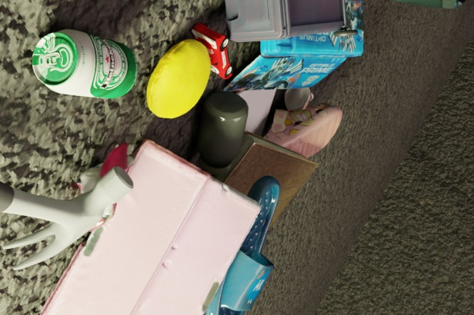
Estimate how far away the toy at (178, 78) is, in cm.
78.2
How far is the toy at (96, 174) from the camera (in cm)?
72.4
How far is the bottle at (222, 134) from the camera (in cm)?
93.3
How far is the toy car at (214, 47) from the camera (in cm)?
82.7
